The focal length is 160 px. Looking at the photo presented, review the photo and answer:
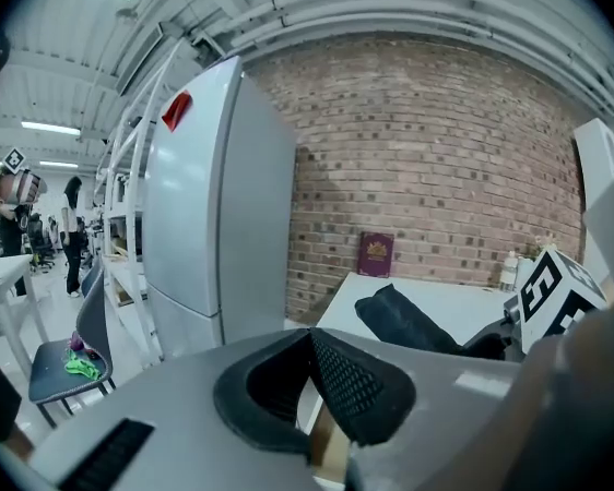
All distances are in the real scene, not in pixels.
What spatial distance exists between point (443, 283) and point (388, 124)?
2.997 ft

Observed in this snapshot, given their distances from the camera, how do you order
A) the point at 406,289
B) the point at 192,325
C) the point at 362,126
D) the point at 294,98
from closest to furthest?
the point at 192,325 → the point at 406,289 → the point at 362,126 → the point at 294,98

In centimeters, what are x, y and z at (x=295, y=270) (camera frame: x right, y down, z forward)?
(-7.0, 15.1, 100.3)

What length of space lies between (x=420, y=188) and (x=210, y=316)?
105.5 cm

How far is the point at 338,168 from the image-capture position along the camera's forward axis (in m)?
0.866

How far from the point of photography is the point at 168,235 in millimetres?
482

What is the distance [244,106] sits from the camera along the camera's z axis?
0.450 meters

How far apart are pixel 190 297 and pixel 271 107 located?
0.811 metres

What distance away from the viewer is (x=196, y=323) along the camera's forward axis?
1.526 feet

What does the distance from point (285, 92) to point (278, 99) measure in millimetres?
80

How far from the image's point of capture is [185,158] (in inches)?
16.84

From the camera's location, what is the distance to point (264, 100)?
0.539 meters

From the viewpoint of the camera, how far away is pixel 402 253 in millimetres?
787

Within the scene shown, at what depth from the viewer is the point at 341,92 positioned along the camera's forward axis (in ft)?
2.645

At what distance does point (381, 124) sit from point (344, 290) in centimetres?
90.4

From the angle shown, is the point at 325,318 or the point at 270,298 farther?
the point at 270,298

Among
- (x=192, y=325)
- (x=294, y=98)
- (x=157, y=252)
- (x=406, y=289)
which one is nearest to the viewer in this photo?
(x=192, y=325)

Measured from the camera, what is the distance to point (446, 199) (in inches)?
26.90

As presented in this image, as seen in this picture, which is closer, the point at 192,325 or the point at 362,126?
the point at 192,325

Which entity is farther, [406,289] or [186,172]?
[406,289]

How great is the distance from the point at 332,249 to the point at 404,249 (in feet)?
1.266

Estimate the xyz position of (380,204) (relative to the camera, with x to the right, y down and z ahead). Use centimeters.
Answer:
(38.4, -21.4, 80.6)

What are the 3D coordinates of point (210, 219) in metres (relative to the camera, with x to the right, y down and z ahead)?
(-0.271, -0.072, 0.426)
